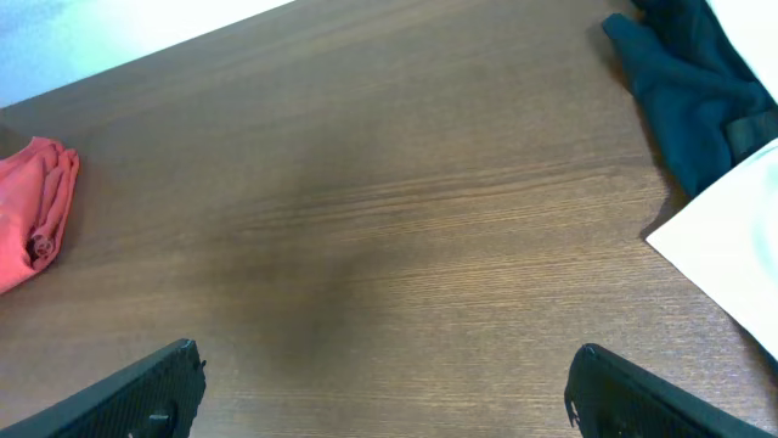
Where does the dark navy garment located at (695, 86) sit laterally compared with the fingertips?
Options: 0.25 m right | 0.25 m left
0.25 m right

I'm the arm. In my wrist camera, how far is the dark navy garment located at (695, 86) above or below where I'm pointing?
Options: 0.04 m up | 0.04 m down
0.04 m up

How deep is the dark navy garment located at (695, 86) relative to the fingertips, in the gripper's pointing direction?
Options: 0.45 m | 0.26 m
0.26 m

